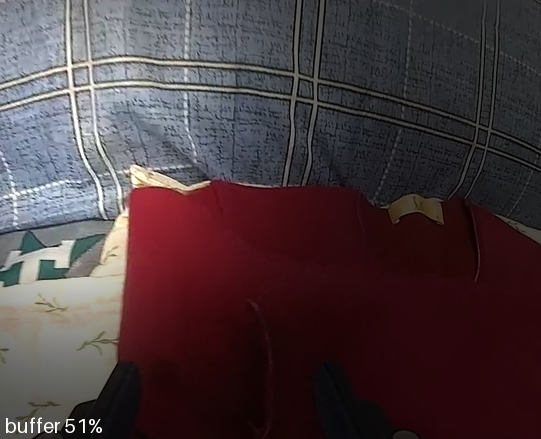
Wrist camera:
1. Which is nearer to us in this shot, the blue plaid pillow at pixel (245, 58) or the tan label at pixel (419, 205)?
the blue plaid pillow
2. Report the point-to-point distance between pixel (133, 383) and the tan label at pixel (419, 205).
approximately 23.4 centimetres
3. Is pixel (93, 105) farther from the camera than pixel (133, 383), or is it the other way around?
pixel (93, 105)
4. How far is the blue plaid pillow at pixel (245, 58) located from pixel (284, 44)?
approximately 2.7 centimetres
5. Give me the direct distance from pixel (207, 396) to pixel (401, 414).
approximately 8.0 centimetres
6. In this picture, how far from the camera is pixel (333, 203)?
approximately 25.8 centimetres
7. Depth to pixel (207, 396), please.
approximately 12.1 centimetres
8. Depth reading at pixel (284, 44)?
approximately 22.1 centimetres
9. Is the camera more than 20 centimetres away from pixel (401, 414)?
no
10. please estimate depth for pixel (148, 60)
approximately 20.8 centimetres
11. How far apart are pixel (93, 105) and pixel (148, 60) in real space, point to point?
approximately 4.6 centimetres
